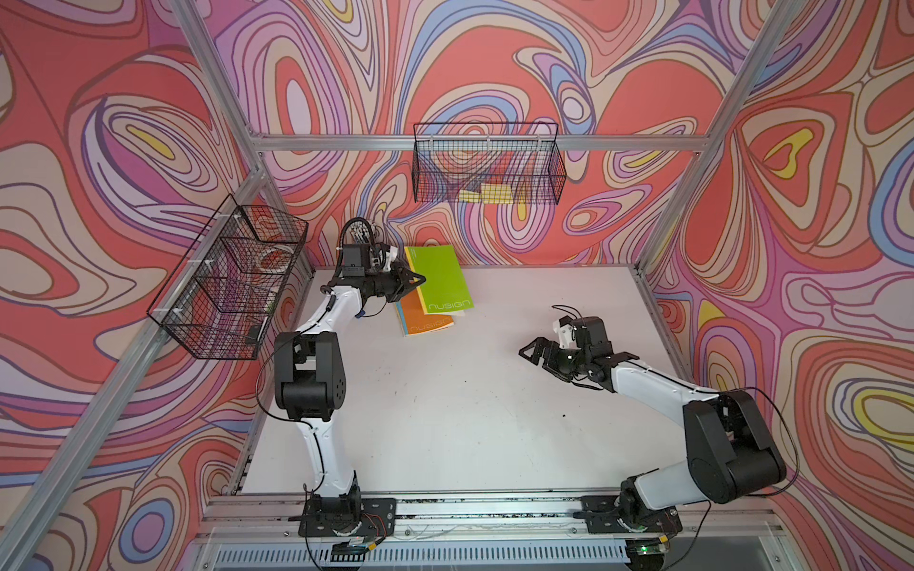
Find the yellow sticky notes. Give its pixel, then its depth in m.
(501, 194), 0.838 m
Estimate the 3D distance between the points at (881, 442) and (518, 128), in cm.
92.3
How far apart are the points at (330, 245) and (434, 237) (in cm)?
35.5
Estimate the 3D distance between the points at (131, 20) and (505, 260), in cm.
102.7
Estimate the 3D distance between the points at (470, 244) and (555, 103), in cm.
48.6
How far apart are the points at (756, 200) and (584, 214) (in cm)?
42.7
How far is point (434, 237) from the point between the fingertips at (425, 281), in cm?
29.4
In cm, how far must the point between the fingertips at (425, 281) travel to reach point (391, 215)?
30.5
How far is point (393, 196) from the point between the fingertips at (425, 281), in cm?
31.6
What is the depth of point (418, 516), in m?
0.760
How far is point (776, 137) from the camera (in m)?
0.728
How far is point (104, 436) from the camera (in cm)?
51.3
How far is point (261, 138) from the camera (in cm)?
88.2
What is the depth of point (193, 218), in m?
0.726
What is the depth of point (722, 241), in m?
0.883
